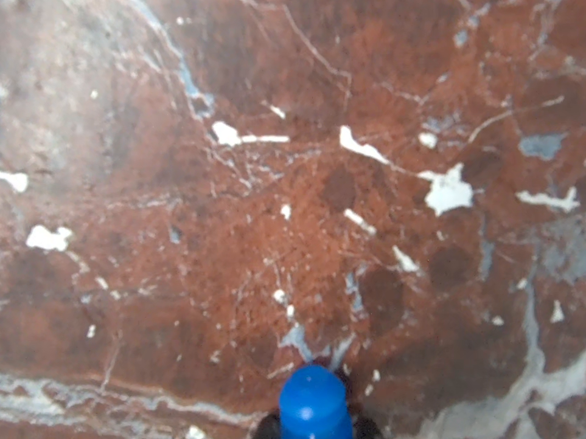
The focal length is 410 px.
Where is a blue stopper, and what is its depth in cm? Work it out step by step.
Location: (313, 397)
Edges: (281, 434), (352, 430)
Size in pixels = √((352 - 281)² + (434 - 430)²) = 71 px
Actual size ≈ 1.5 cm
Distance = focal length · actual size / size in pixels = 410 · 1.5 / 71 = 8.7 cm
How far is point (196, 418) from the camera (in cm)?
9.5
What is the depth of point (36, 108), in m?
0.077
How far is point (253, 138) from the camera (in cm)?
8.1
